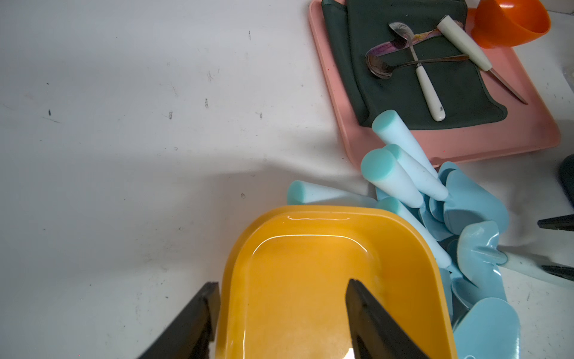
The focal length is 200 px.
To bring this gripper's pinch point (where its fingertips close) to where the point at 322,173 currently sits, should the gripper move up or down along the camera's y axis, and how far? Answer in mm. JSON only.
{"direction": "up", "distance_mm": 53}

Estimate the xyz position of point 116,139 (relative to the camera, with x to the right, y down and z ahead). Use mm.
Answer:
(-167, -33, 202)

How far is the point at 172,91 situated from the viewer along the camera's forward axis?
0.229m

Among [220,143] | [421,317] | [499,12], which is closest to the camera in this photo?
[421,317]

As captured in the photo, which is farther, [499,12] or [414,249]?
[499,12]

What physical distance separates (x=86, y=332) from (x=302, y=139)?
0.815 ft

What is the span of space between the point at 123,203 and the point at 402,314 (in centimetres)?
27.0

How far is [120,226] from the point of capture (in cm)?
18.0

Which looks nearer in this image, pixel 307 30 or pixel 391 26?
pixel 307 30

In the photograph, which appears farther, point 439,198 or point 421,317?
point 439,198

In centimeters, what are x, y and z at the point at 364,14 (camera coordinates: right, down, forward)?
(12.5, -23.0, 30.9)

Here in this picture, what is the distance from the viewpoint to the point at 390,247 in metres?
0.185

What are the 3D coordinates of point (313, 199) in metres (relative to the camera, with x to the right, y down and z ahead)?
(0.024, 0.018, 0.166)

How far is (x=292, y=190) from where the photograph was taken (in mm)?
172

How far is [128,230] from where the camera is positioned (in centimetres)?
18.0

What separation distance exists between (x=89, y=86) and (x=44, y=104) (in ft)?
0.133

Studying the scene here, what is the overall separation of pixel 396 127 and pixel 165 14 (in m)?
0.306

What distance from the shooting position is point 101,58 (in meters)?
0.224

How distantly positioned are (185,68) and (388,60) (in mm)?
280

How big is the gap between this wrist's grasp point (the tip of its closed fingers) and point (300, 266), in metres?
0.103

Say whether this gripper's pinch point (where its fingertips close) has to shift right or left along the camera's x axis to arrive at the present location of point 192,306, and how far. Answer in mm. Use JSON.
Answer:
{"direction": "left", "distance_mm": 34}

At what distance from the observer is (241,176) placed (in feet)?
0.700

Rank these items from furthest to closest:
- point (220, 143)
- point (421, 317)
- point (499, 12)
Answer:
1. point (499, 12)
2. point (220, 143)
3. point (421, 317)

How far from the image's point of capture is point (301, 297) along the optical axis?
185 mm

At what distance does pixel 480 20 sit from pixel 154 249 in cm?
56.5

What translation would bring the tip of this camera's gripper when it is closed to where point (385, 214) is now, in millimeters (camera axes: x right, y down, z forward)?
(79, -22, 61)

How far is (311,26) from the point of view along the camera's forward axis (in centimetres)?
29.1
